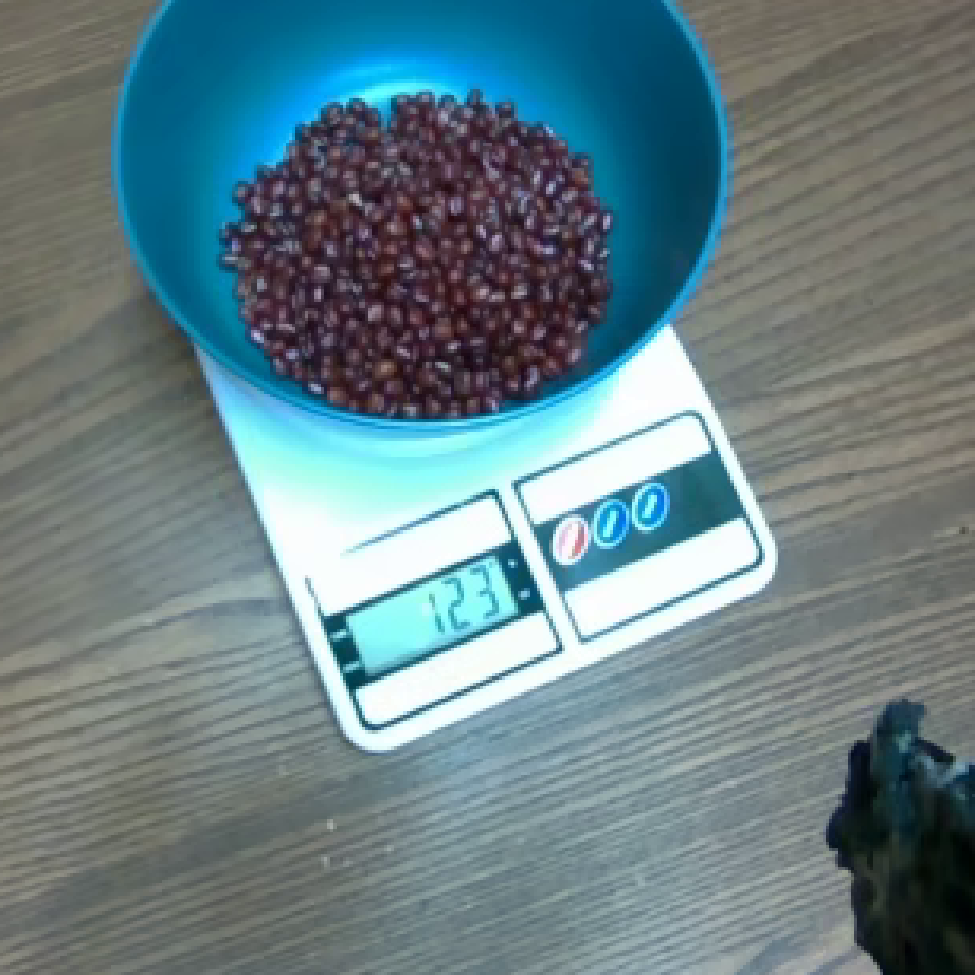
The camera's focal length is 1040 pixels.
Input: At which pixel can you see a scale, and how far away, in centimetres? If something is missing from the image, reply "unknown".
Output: x=624, y=589, 33.2 centimeters
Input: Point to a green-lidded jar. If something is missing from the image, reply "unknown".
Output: unknown
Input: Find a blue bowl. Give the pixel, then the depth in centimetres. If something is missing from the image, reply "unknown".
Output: x=182, y=77, 30.3 centimeters
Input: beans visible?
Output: Yes
